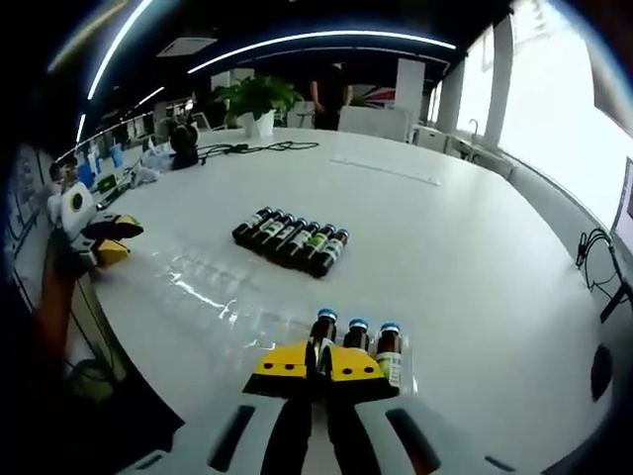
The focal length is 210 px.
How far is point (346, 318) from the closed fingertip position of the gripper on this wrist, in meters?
0.044

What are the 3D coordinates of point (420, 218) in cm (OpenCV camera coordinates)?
(15.5, -3.9, 31.6)

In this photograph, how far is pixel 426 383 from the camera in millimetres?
119

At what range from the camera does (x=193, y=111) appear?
2.803 m

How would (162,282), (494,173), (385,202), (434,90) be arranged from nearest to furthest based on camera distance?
1. (162,282)
2. (385,202)
3. (494,173)
4. (434,90)

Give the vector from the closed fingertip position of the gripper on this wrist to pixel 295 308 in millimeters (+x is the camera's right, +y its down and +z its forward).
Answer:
(-38, 3, 47)

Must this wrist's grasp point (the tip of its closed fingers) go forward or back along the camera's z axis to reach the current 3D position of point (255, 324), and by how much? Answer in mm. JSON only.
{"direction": "forward", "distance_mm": 31}

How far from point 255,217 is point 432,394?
0.272 metres

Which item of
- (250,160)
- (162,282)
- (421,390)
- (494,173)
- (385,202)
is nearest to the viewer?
(421,390)

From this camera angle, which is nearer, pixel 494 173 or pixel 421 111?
pixel 494 173

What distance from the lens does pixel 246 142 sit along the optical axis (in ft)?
2.513

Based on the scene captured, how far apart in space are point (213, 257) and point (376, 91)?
20.593 ft

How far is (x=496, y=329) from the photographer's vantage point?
0.149 metres

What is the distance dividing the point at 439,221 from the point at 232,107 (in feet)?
2.914

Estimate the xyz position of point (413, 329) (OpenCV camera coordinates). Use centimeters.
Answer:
(7.7, 7.7, 16.0)

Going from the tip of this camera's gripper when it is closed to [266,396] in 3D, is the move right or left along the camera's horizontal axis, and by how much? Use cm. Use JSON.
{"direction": "left", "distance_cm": 3.3}

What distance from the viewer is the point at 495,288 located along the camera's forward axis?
0.637ft

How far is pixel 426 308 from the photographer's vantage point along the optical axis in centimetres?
17.8

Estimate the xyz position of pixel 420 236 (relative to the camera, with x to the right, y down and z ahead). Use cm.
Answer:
(13.5, -0.8, 27.6)

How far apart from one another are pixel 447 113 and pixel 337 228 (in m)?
5.378

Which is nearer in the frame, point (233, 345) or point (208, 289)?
point (233, 345)

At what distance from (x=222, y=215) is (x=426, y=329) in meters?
0.310

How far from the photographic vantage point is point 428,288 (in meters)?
0.198

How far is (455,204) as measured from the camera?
14.92 inches

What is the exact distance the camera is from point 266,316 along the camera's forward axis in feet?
0.544

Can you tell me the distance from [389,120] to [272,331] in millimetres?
1418

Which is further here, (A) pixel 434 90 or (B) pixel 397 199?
(A) pixel 434 90
